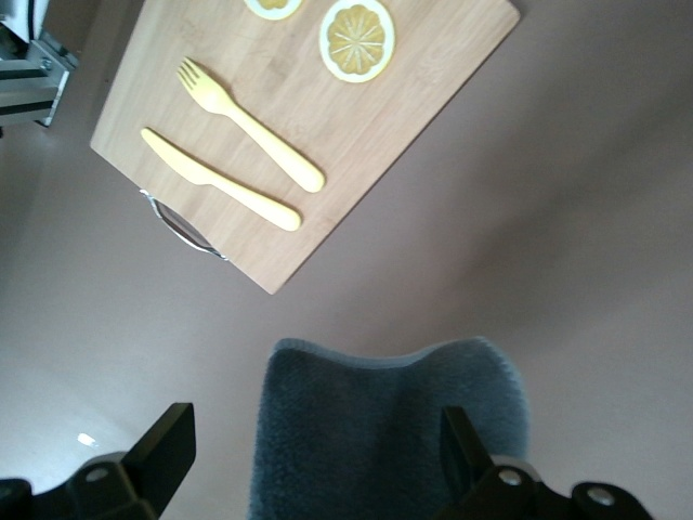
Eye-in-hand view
Query: Q: in the end effector's frame, how should the end effector translate to align with the cloth at x=348, y=439 in centimetres? Tell me briefly.
Result: It needs 1.0cm to the right and 2.1cm down.
Query: fingertips to the cloth at x=348, y=439, forward component along the tool axis only in centimetres? Tell me briefly.
Result: Looks like 1.8cm.
